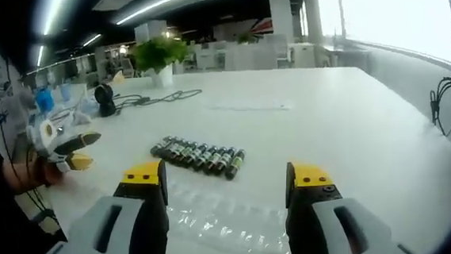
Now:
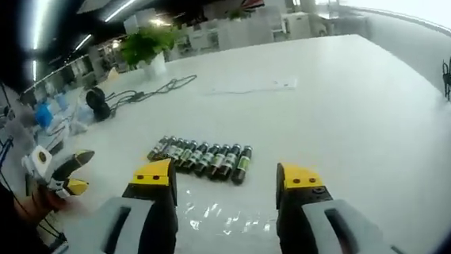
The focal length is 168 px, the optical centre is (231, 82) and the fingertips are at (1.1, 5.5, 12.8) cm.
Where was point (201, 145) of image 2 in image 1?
[201, 146]
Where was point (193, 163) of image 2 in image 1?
[193, 159]
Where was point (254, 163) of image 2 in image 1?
[246, 164]
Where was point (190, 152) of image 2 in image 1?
[191, 150]
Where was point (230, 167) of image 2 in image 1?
[224, 164]
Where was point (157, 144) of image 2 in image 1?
[161, 141]
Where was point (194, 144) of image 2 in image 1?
[195, 145]
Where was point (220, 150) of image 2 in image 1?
[217, 151]
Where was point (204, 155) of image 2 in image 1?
[203, 153]
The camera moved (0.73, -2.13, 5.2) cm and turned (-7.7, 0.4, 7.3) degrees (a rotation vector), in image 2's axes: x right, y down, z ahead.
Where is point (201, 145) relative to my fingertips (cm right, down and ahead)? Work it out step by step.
In image 1: (201, 146)
Lens distortion: small
With the camera's turn undone = (201, 146) rotated by (7.7, -0.4, -7.3) degrees = (208, 125)
Disparity in y = 125 - 145 = -20 px
Pixels from centre = 125 - 82 = 43 px
Depth = (focal length * move down - pixels from centre * move ahead) / disparity = (168 * (-2.13) - 43 * 5.2) / (-20) = (-357.84 - 223.6) / (-20) = -581.44 / (-20) = 29.1 cm
Right of the camera ~ -5.4 cm
Down from the camera ~ 11.7 cm
From the fingertips = (right, down, depth) - fingertips = (-5.4, 11.7, 29.1) - (1.1, 5.5, 12.8) = (-6.5, 6.2, 16.3) cm
Between the fingers? no
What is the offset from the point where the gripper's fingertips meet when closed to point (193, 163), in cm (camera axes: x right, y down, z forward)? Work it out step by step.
In image 1: (193, 159)
Lens distortion: large, but it mostly cancels out here
With the camera's turn undone = (193, 159) rotated by (7.7, -0.4, -7.3) degrees = (202, 137)
Disparity in y = 137 - 163 = -26 px
Pixels from centre = 137 - 82 = 55 px
Depth = (focal length * move down - pixels from centre * move ahead) / disparity = (168 * (-2.13) - 55 * 5.2) / (-26) = (-357.84 - 286) / (-26) = -643.84 / (-26) = 24.8 cm
Right of the camera ~ -6.1 cm
Down from the camera ~ 13.2 cm
From the fingertips = (right, down, depth) - fingertips = (-6.1, 13.2, 24.8) - (1.1, 5.5, 12.8) = (-7.2, 7.7, 12.0) cm
Between the fingers? no
